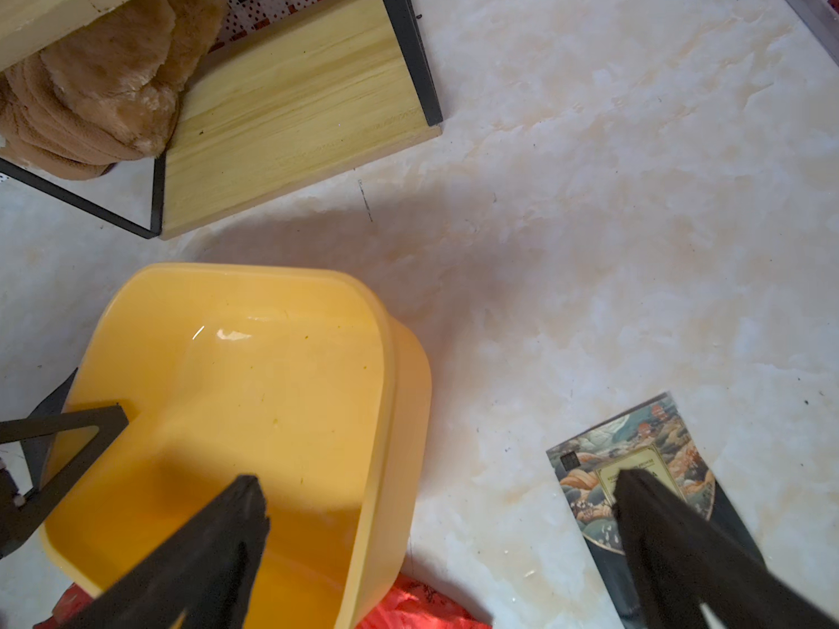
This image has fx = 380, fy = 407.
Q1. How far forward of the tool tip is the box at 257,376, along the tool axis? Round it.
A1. 16 cm

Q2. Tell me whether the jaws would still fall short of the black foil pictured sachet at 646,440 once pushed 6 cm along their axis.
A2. yes

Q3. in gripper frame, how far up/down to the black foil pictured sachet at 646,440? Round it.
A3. down by 9 cm

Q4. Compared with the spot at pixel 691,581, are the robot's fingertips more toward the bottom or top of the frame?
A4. top

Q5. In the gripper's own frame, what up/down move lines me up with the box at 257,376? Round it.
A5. down by 9 cm

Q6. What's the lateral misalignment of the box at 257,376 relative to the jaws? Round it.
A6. left by 14 cm

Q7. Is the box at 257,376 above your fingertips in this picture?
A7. yes

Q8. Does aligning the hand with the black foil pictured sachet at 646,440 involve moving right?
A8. yes

